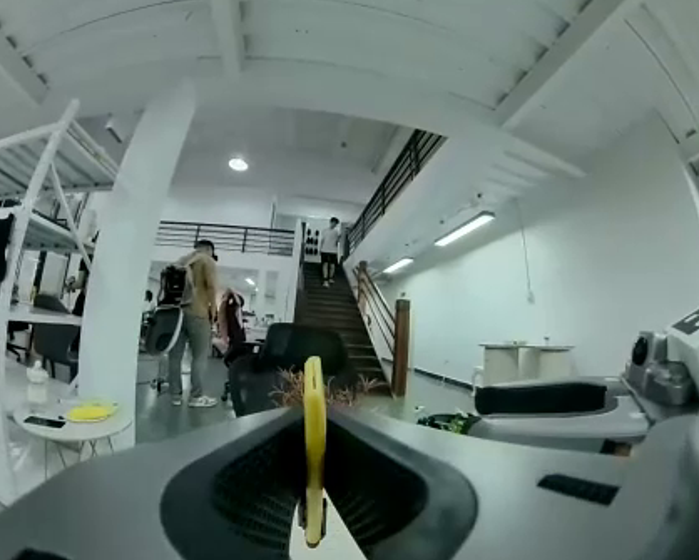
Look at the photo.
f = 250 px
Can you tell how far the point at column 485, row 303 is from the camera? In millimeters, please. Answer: around 3452mm
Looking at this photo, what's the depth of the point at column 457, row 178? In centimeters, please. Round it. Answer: around 268cm
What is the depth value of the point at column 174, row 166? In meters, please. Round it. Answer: around 1.30m
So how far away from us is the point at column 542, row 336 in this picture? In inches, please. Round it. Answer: around 99in
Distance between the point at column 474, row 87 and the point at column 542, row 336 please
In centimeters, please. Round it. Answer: around 257cm
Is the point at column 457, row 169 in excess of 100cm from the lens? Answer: yes
